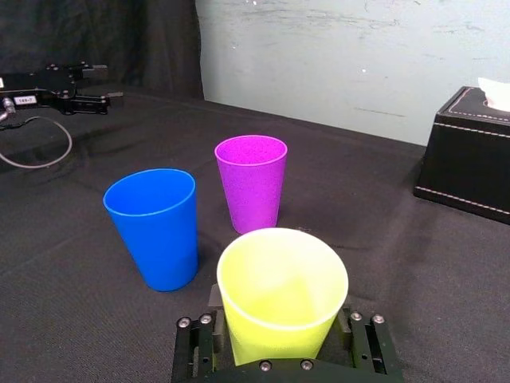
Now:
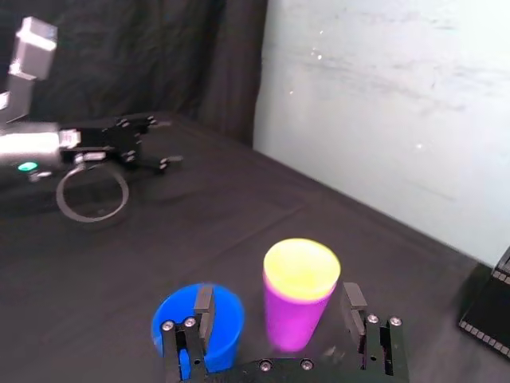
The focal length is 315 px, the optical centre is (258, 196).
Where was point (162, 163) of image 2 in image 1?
[102, 99]
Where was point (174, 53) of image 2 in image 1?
[104, 18]
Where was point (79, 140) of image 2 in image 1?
[3, 85]
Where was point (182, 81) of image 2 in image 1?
[119, 50]
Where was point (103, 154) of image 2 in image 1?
[33, 98]
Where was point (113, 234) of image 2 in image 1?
[64, 181]
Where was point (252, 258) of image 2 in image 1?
[211, 176]
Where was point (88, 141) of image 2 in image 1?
[15, 85]
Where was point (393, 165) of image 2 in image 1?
[343, 96]
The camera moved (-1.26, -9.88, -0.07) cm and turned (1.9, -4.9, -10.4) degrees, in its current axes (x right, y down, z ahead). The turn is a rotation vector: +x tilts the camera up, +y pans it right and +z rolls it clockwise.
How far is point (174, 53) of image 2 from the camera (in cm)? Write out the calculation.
In image 1: (104, 18)
Lens distortion: small
Without the rotation = (104, 18) rotated by (-1.9, 4.9, 10.4) degrees = (170, 16)
Shift in y = 16 - 53 = -37 px
Pixels from centre = 16 - 196 = -180 px
Depth = (focal length × move down - pixels from centre × move ahead) / shift = (315 × (-9.88) - (-180) × (-0.07)) / (-37) = (-3112.2 - 12.6) / (-37) = -3124.8 / (-37) = 84.5 cm
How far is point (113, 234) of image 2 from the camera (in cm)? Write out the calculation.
In image 1: (64, 181)
Lens distortion: small
Without the rotation = (64, 181) rotated by (-1.9, 4.9, 10.4) degrees = (104, 161)
Shift in y = 161 - 234 = -73 px
Pixels from centre = 161 - 196 = -35 px
Depth = (focal length × move down - pixels from centre × move ahead) / shift = (315 × (-9.88) - (-35) × (-0.07)) / (-73) = (-3112.2 - 2.45) / (-73) = -3114.65 / (-73) = 42.7 cm
